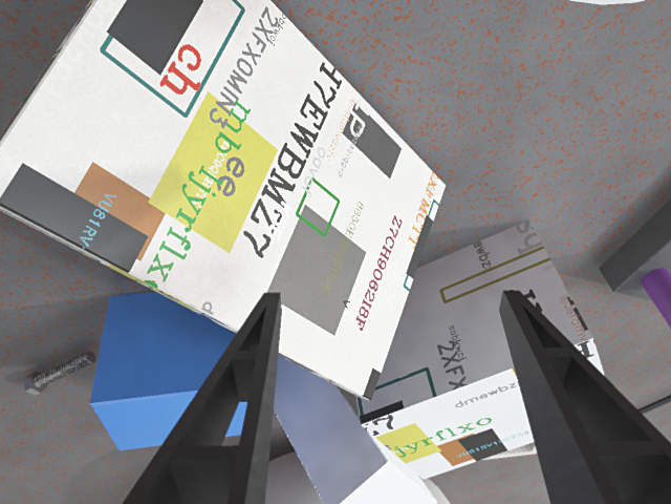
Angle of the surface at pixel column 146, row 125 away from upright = 37°
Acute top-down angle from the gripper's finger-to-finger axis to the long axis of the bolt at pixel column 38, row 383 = 27°
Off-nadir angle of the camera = 46°
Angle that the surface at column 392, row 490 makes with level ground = 22°
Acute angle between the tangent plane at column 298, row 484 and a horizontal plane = 67°
